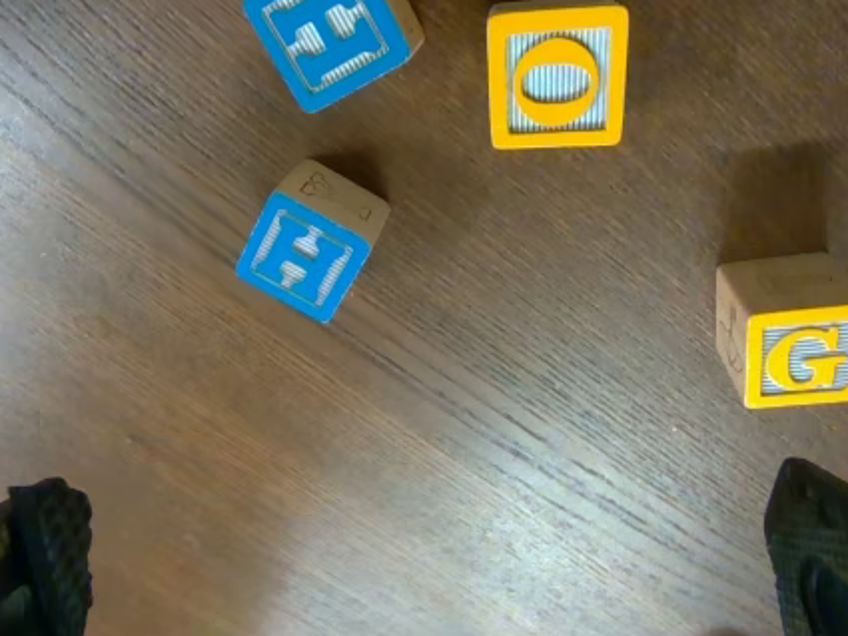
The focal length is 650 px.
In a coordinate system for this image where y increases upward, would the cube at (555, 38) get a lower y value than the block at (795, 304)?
no
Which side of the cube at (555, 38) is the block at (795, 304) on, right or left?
right
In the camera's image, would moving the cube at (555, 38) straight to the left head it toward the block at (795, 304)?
no
